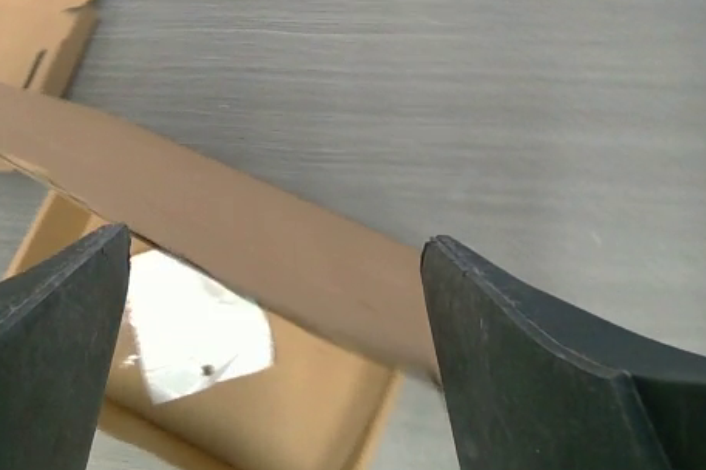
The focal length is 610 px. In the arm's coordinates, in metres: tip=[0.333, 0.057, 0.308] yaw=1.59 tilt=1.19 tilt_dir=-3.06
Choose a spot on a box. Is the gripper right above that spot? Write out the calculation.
Box: pixel (280, 438)
Going straight down, the gripper lands at: (345, 322)
Offset right in the picture ~ -0.045 m
Offset up in the picture ~ -0.077 m
Picture right, in the arm's axes = (cos(yaw), sin(yaw)) = (cos(1.59), sin(1.59)) = (-0.019, 1.000)
Picture up, in the arm's axes = (-sin(yaw), cos(yaw)) = (-1.000, -0.019)
Move = offset right * picture right + offset up * picture up = -0.045 * (-0.019, 1.000) + (-0.077) * (-1.000, -0.019) = (0.078, -0.044) m
Goal = tip + move = (0.333, 0.057) + (0.078, -0.044) = (0.411, 0.013) m
Distance to move = sqrt(0.078**2 + (-0.044)**2) = 0.090 m
Lined up (within 0.02 m)? 0.090 >= 0.02, so no
